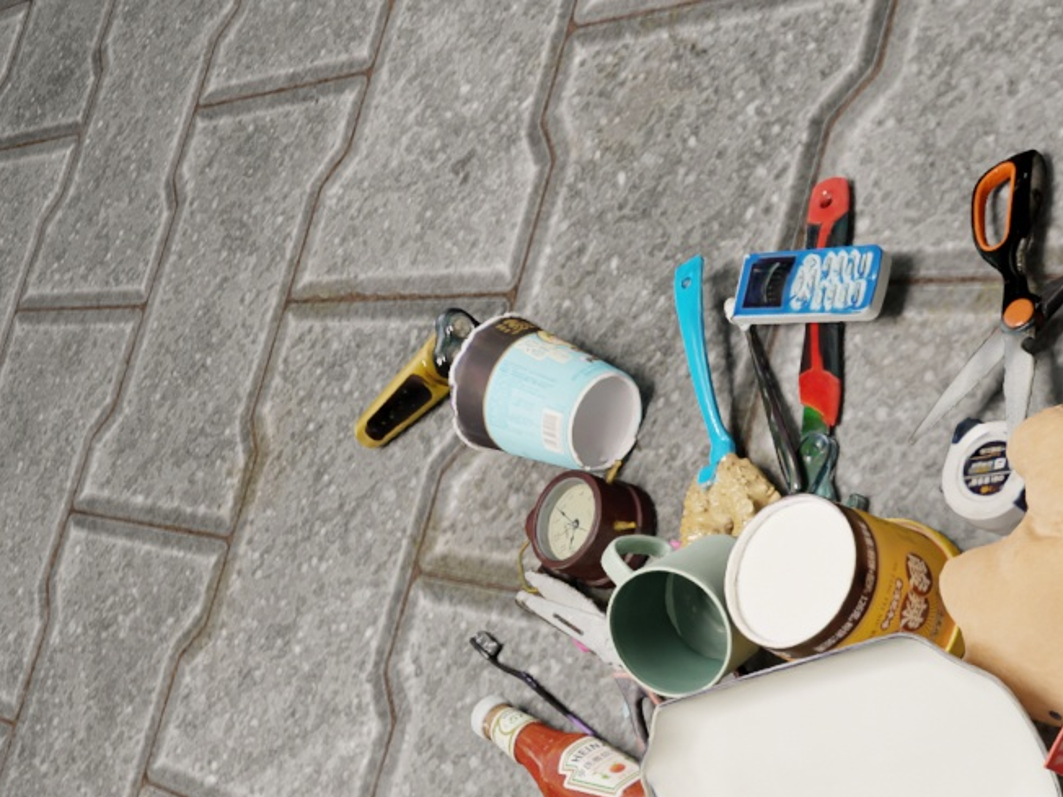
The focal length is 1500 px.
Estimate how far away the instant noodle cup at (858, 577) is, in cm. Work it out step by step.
Edge pixels: (729, 555), (955, 555)
True size across the view: about 13.5 cm
Apparent size = 955 - 729 = 226 px
Distance = focal length * true size / apparent size = 1500 * 13.5 / 226 = 89.6 cm
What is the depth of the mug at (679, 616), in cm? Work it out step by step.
Edge pixels: (660, 538), (662, 698)
True size across the view: about 10.1 cm
Apparent size = sqrt((662 - 660)^2 + (698 - 538)^2) = 160 px
Distance = focal length * true size / apparent size = 1500 * 10.1 / 160 = 94.7 cm
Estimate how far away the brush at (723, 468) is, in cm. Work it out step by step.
Edge pixels: (703, 257), (710, 536)
True size across the view: about 19.5 cm
Apparent size = sqrt((710 - 703)^2 + (536 - 257)^2) = 279 px
Distance = focal length * true size / apparent size = 1500 * 19.5 / 279 = 104.8 cm
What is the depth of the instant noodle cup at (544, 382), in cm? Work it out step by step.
Edge pixels: (450, 366), (639, 429)
True size across the view: about 15.1 cm
Apparent size = sqrt((639 - 450)^2 + (429 - 366)^2) = 199 px
Distance = focal length * true size / apparent size = 1500 * 15.1 / 199 = 113.8 cm
